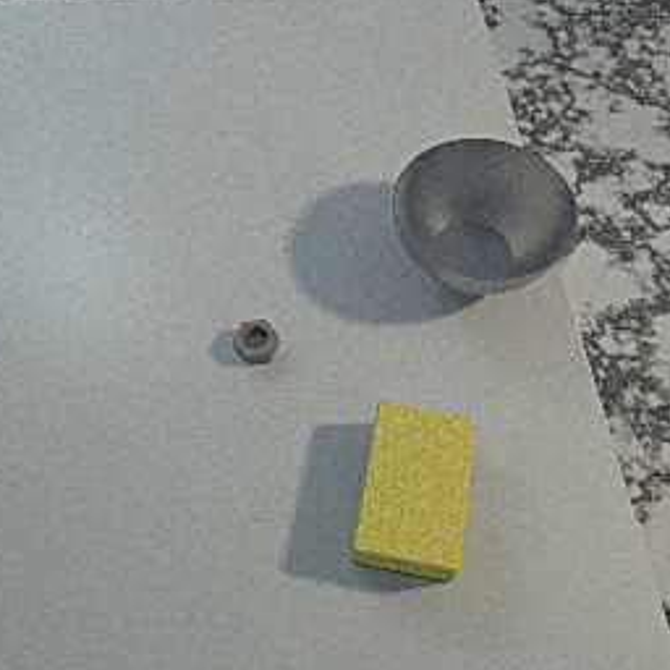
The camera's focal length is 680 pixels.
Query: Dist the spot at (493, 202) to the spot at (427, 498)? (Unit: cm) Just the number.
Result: 28.6
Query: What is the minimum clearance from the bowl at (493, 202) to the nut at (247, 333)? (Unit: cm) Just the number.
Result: 12.3
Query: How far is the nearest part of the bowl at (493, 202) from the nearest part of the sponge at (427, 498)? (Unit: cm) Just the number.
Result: 10.0
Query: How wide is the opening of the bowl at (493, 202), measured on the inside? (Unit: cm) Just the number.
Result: 14.4
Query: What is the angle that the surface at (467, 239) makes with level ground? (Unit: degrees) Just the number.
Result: 0
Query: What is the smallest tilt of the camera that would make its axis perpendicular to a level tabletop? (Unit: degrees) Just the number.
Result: 30
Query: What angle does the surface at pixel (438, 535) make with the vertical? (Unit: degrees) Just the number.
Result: 90
